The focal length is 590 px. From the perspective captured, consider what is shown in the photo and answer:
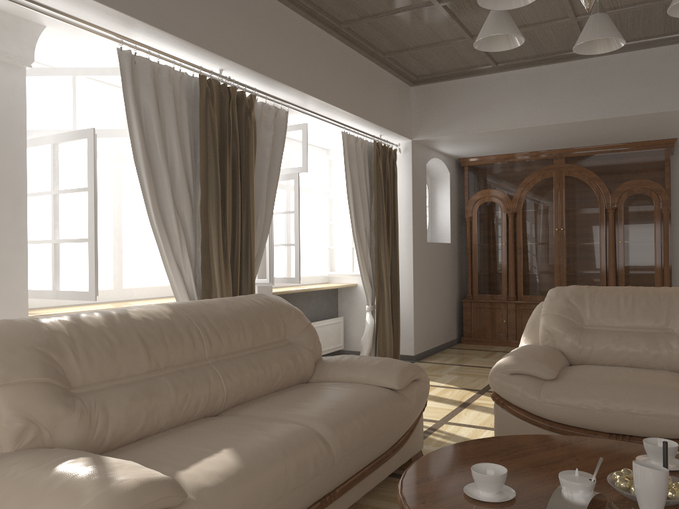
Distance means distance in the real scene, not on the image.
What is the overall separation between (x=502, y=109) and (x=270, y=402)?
416 centimetres

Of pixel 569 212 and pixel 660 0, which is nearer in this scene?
pixel 660 0

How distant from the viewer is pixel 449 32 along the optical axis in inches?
187

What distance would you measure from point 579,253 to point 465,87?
2.36 meters

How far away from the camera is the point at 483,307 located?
282 inches

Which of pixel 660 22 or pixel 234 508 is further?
pixel 660 22

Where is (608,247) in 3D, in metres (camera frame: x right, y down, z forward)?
(3.01, -0.08, 6.57)

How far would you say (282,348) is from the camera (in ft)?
9.61

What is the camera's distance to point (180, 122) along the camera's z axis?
346cm

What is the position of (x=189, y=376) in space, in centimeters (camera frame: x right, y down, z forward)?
(-59, 49, 234)

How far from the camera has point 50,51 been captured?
11.1 ft

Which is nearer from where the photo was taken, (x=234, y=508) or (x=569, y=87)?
(x=234, y=508)

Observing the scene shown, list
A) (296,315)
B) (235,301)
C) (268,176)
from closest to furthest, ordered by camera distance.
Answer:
(235,301) → (296,315) → (268,176)

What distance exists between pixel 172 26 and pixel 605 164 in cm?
512

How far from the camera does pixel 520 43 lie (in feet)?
6.50

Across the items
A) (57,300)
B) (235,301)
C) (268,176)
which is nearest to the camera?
(235,301)

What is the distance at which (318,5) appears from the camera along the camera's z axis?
422 cm

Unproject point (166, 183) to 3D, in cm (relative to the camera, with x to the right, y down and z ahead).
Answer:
(-97, -40, 332)

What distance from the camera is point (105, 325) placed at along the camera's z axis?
218 cm

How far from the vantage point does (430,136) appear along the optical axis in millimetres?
6010

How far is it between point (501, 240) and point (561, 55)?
2434mm

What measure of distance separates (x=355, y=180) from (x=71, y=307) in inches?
106

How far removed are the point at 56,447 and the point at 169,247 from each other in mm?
1678
